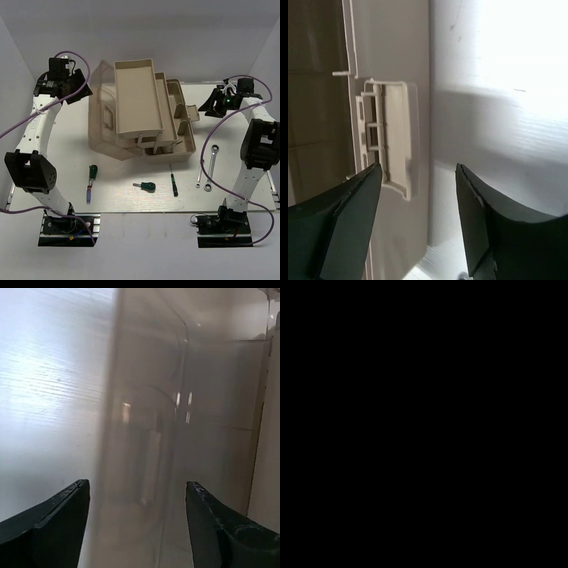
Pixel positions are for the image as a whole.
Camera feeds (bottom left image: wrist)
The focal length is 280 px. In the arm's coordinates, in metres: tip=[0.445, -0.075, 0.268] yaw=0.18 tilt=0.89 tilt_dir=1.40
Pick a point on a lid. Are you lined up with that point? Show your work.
Lid: pixel (159, 424)
Where the gripper would land, going straight down: (71, 455)
Error right in the image ≈ 0.127 m
Error up in the image ≈ 0.044 m
Image right, in the arm's axes = (cos(yaw), sin(yaw)) = (cos(0.18), sin(0.18)) = (0.984, 0.179)
Image up, in the arm's axes = (-sin(yaw), cos(yaw)) = (-0.179, 0.984)
Move = error right × image right + error up × image up = 0.127 × (0.984, 0.179) + 0.044 × (-0.179, 0.984) = (0.117, 0.066) m
Target = tip + move = (0.445, -0.075) + (0.117, 0.066) = (0.562, -0.009) m
Distance to move = √(0.117² + 0.066²) = 0.134 m
Lined up (within 0.02 m)? 0.134 ≥ 0.02, so no
